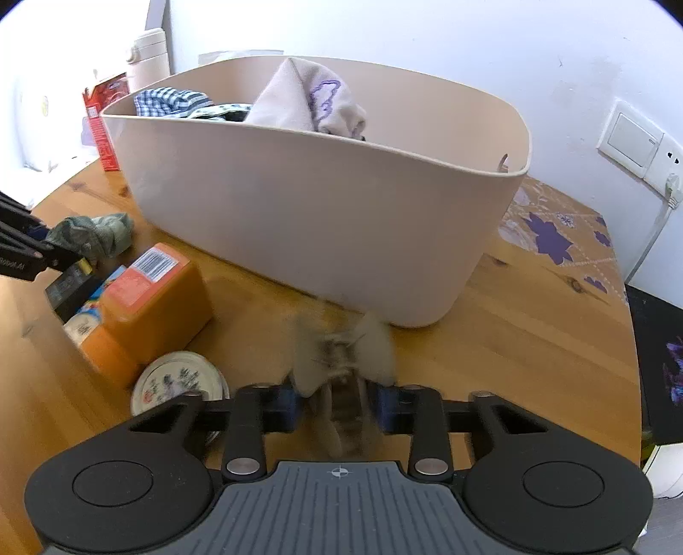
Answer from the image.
Is the spot at <160, 206> further back in the scene than the blurred beige clip at <341, 354>?
yes
How far off is the spot at <186, 131> from whoever took this picture in mm?
125 mm
The spot at <544, 240> or the spot at <259, 456>, farther from camera?
the spot at <544, 240>
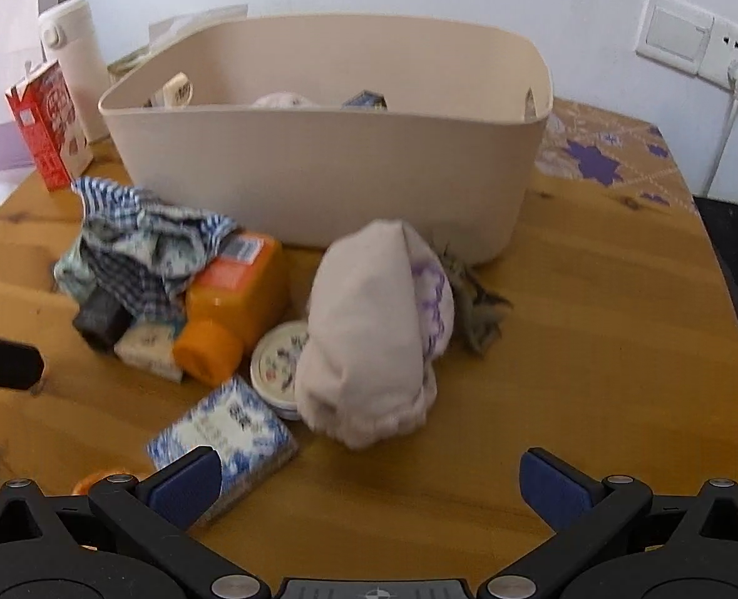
Is the blue-white packet at <224, 430> further back in the scene than the beige bin at <330, 179>?
no
How far off is the spot at <67, 489> from whoever took this picture in mm?
204 mm
The white flask at <71, 60> or the spot at <563, 62>, farther from camera?
the spot at <563, 62>
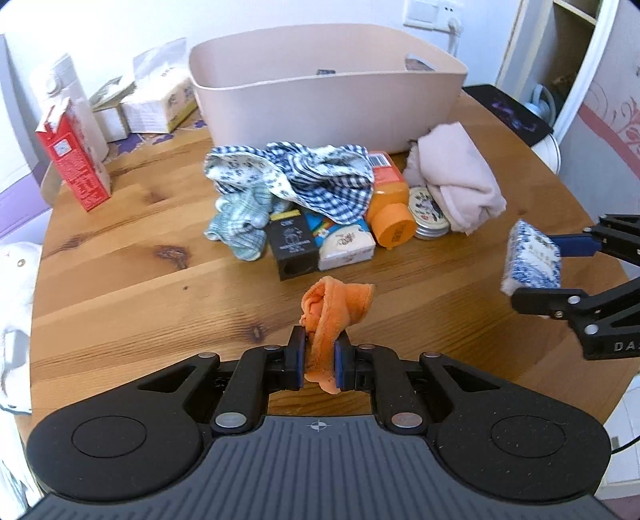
Is the orange cloth at <332, 316> further back in the scene than the beige tub at <328, 108>?
no
How far off is the round wooden bench at <120, 280> from whoever took this picture in mm?
240 mm
The round tin at <430, 212> or the blue checked cloth at <316, 176>, farther from camera?
the round tin
